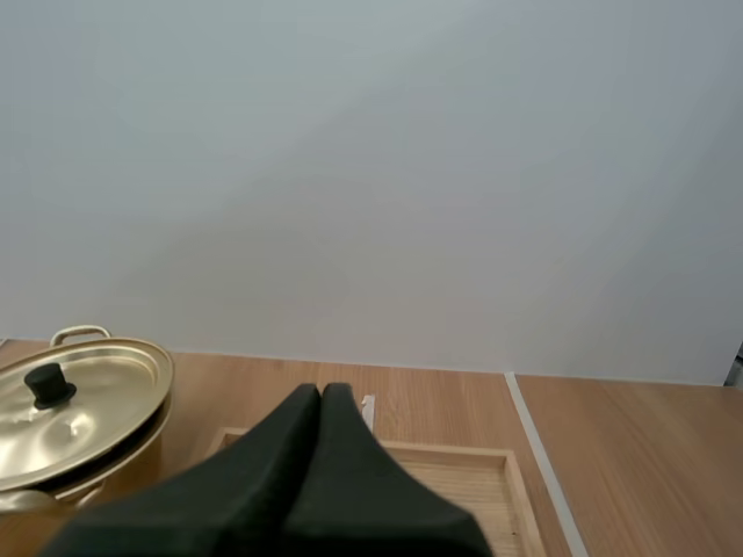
On screen, is the black knob positioned down or up compared with the wooden tray @ <481, 480>? Return JSON. -> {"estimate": "up"}
The black knob stays where it is. Does the wooden tray @ <481, 480> need to be moved left or right to reach it? Return JSON. -> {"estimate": "left"}
Would a person carrying the wooden tray @ <481, 480> over to the lid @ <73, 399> have to move it toward the right or the left side of the photo? Return JSON. -> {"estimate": "left"}
